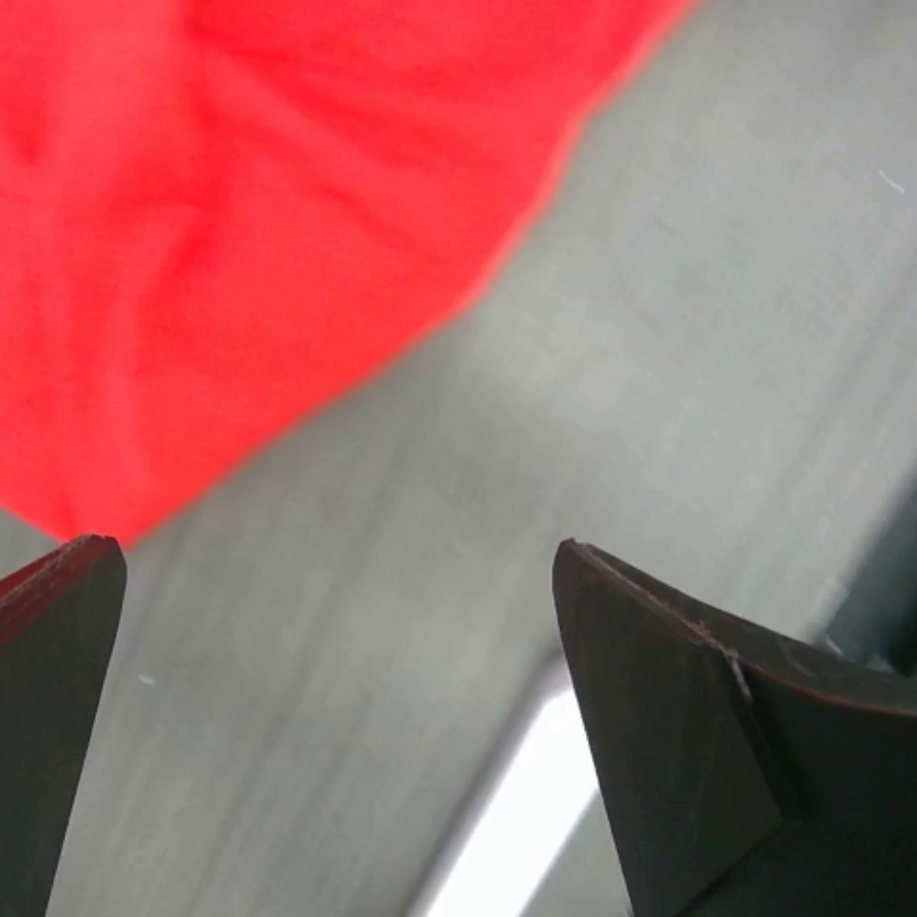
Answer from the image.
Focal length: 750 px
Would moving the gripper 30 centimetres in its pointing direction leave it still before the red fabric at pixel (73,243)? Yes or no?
no

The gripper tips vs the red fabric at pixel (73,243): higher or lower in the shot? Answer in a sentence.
The gripper tips are lower in the shot.

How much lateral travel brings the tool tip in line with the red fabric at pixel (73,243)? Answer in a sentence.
Compared with the fingertips, the red fabric at pixel (73,243) sits off to the side by 9.2 centimetres to the left.

